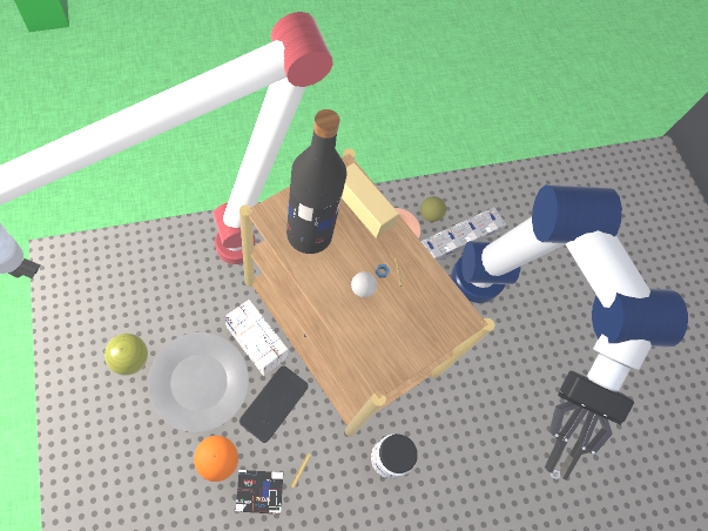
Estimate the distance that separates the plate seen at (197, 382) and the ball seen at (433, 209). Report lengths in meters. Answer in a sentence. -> Measured point to point, the plate seen at (197, 382) and the ball seen at (433, 209) are 0.627 metres apart.
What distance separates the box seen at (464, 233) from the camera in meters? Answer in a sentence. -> The camera is separated from the box seen at (464, 233) by 1.356 metres.
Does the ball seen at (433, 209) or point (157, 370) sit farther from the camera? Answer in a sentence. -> Of the ball seen at (433, 209) and point (157, 370), the camera is farther from the ball seen at (433, 209).
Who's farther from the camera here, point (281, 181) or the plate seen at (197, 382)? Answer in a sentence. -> Of point (281, 181) and the plate seen at (197, 382), the camera is farther from point (281, 181).
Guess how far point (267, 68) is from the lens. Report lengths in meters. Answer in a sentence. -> The range from the camera to point (267, 68) is 0.811 metres.
